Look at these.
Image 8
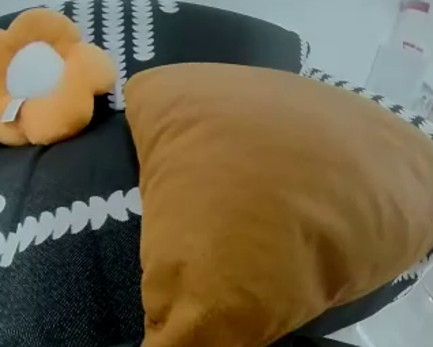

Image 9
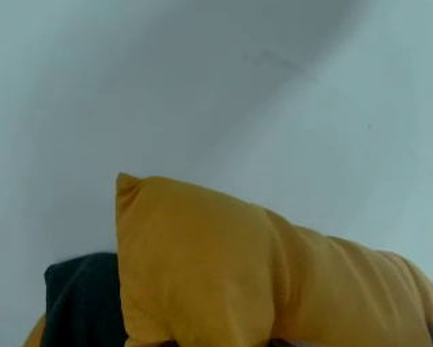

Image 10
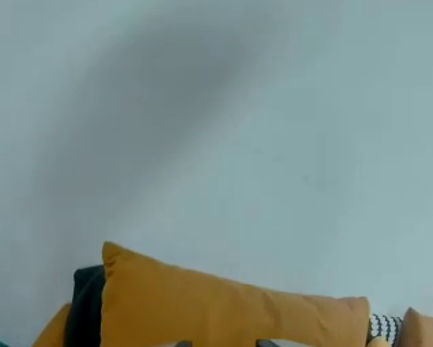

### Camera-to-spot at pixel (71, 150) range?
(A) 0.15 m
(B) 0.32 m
B

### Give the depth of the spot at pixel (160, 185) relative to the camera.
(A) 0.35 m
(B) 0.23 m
A

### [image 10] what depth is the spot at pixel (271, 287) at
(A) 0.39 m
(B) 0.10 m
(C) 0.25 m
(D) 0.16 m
A

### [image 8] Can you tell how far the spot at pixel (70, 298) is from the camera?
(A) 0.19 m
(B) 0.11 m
B

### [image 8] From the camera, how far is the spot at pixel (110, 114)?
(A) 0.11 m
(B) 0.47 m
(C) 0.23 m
B

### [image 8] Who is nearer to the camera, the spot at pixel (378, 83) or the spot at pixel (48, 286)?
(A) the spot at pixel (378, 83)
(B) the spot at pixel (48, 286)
B

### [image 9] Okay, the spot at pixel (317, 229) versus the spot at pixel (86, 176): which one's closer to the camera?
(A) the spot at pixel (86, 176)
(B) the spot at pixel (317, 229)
A

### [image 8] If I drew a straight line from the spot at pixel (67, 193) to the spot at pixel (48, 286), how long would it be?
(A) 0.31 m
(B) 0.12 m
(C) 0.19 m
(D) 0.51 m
B

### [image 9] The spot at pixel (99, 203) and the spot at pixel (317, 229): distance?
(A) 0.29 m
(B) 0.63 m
A

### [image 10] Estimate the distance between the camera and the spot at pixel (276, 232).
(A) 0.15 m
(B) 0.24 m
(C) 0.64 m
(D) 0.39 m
D

